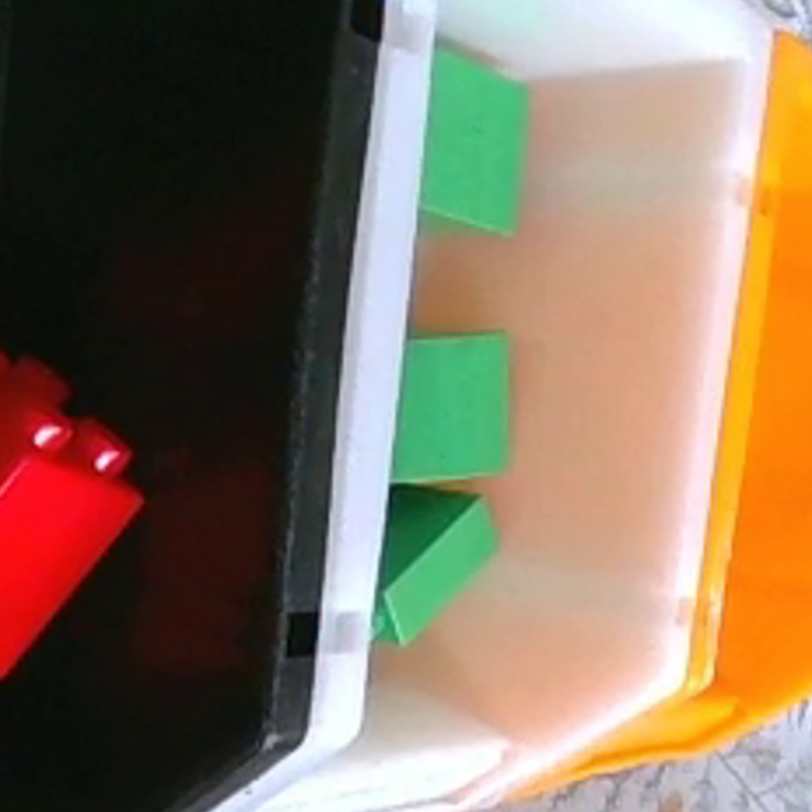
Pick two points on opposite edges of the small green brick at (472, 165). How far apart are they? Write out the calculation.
True size ~ 3.2 cm
Opposite edges: (468, 226), (481, 69)
Apparent size = sqrt((481 - 468)**2 + (226 - 69)**2) = 158 px
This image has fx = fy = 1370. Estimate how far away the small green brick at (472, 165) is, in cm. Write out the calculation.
Depth = focal length * true size / apparent size = 1370 * 3.2 / 158 = 27.7 cm
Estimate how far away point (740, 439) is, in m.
0.29
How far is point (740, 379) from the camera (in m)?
0.29
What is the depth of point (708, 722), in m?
0.39
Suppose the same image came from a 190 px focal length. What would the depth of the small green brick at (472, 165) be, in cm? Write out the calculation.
Depth = focal length * true size / apparent size = 190 * 3.2 / 158 = 3.8 cm
